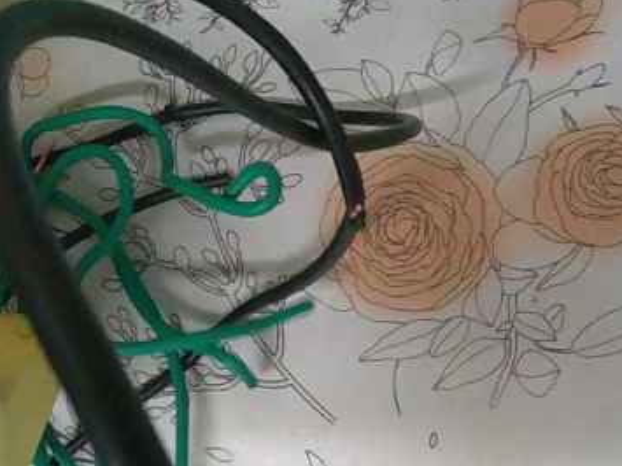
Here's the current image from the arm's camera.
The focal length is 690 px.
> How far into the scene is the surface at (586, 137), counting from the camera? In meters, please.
0.149 metres
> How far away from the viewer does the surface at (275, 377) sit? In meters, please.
0.157 metres
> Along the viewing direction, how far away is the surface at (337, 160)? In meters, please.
0.146 metres
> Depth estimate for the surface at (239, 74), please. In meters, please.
0.168 metres
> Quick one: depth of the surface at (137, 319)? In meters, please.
0.166 metres
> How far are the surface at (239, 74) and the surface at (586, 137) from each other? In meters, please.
0.080 metres
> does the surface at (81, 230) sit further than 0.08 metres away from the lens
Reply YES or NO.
YES
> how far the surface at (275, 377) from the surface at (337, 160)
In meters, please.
0.052 metres
